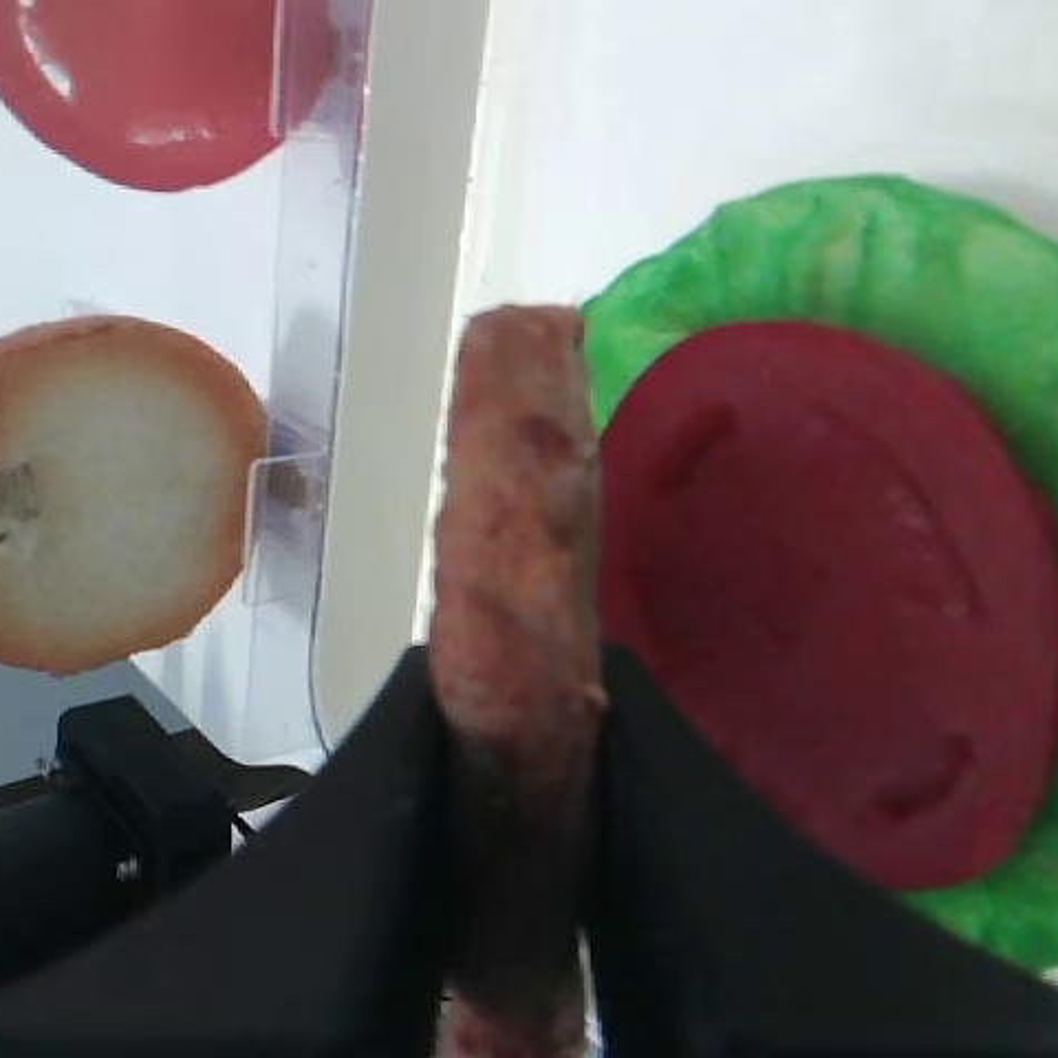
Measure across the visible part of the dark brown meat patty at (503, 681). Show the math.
Real size ≈ 1.6 cm
Endpoints: (433, 684), (602, 679)
Size in pixels = √((602 − 433)² + (684 − 679)²) = 169 px
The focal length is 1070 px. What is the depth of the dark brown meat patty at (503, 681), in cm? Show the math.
Depth = focal length × real size / size in pixels = 1070 × 1.6 / 169 = 10.1 cm
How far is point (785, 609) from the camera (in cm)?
15.8
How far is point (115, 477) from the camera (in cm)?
27.4
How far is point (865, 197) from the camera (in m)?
0.149
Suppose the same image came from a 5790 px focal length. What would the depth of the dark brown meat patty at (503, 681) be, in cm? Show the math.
Depth = focal length × real size / size in pixels = 5790 × 1.6 / 169 = 54.8 cm
